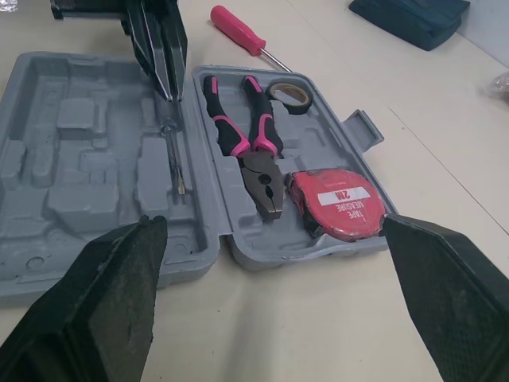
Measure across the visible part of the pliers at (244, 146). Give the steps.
True size ≈ 4.6 cm
Opposite edges: (222, 154), (278, 135)
Size in pixels = √((278 - 222)² + (154 - 135)²) = 59 px
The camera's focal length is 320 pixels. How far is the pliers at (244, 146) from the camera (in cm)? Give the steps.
Depth = focal length × true size / size in pixels = 320 × 4.6 / 59 = 24.9 cm
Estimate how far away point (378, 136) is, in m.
0.243
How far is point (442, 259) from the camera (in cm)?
6.9
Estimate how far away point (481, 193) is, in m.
0.294
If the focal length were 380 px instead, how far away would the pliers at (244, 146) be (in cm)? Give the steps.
Depth = focal length × true size / size in pixels = 380 × 4.6 / 59 = 29.6 cm
